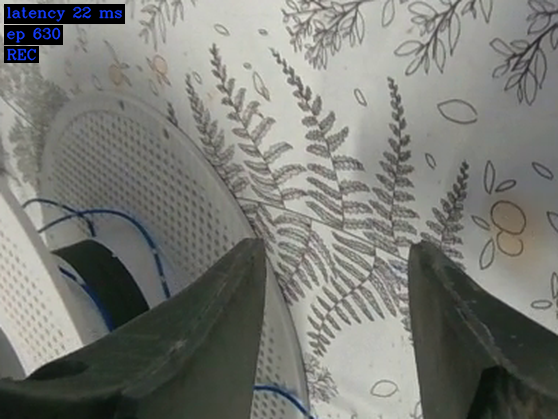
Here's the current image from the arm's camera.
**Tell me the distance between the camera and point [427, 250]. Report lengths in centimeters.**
Approximately 13 cm.

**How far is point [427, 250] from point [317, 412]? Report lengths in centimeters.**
Approximately 11 cm.

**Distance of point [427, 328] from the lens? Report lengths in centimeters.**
Approximately 11 cm.

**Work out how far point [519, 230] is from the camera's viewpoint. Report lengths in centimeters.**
Approximately 14 cm.

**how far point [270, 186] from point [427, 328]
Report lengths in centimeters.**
Approximately 10 cm.

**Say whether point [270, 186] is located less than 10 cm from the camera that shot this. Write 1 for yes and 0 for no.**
0

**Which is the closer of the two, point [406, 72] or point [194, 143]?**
Point [406, 72].

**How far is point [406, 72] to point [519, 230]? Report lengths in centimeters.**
Approximately 5 cm.

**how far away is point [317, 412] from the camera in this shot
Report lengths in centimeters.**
Approximately 22 cm.

